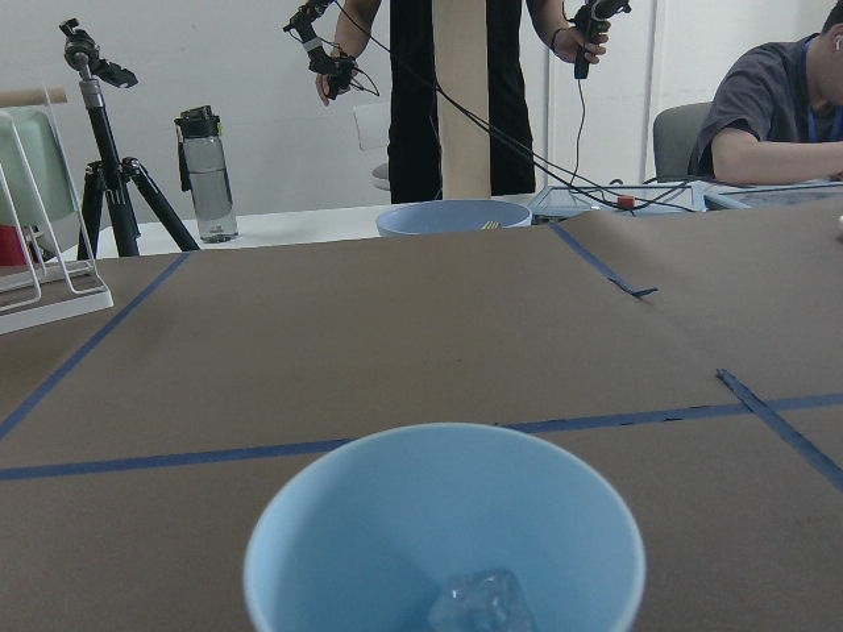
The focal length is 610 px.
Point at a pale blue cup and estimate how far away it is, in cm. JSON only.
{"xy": [411, 507], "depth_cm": 16.5}
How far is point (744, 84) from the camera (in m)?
1.348
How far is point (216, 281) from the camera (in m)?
0.565
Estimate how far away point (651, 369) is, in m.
0.360
